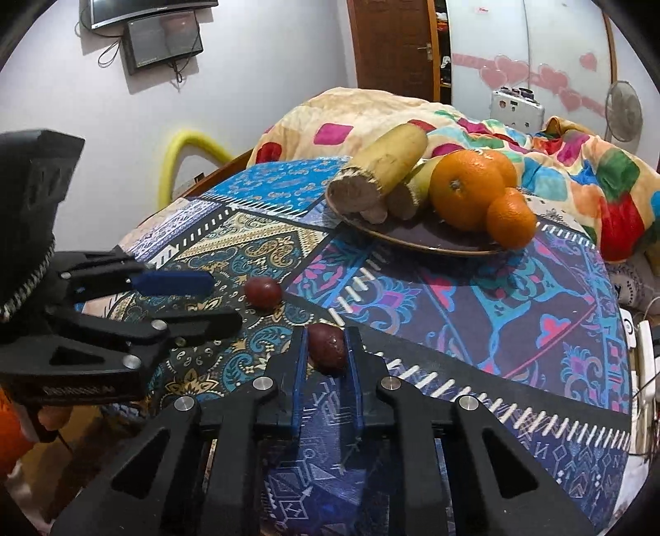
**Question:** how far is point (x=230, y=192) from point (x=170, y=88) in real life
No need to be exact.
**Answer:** approximately 113 centimetres

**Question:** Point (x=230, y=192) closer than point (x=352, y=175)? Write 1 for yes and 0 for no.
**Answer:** 0

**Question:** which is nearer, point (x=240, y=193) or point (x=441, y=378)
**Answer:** point (x=441, y=378)

